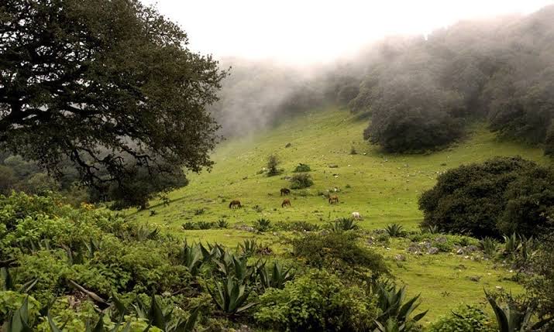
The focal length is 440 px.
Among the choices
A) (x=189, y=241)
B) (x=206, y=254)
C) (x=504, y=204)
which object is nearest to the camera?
(x=206, y=254)

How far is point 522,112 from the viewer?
51969 millimetres

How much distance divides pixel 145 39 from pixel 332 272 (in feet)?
30.1

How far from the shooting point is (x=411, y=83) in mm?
59188

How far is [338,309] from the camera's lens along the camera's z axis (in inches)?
314

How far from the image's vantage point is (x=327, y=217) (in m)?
30.2

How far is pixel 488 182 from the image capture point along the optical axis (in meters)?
26.1

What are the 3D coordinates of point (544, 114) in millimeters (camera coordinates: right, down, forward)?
(28786, -5507, 47781)

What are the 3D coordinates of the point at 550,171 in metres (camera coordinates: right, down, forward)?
(14.33, 0.28, 23.25)

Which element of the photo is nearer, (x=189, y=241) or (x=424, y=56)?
(x=189, y=241)

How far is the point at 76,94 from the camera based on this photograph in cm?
1221

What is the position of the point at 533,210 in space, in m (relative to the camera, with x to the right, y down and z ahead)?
(12.39, 2.17, 21.44)

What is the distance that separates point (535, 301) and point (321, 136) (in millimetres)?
63560

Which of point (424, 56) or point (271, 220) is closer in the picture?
point (271, 220)

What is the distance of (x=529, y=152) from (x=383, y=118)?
17068 millimetres

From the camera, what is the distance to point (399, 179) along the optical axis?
4338 centimetres

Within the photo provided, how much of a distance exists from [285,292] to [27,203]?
8.33 metres

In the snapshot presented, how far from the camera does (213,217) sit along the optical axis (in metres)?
31.8

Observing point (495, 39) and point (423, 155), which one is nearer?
point (423, 155)

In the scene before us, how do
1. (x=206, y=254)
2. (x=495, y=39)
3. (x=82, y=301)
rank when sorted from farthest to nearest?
(x=495, y=39)
(x=206, y=254)
(x=82, y=301)

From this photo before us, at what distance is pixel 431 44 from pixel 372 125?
27.3 metres

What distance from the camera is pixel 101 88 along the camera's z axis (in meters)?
12.4

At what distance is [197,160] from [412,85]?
164 feet
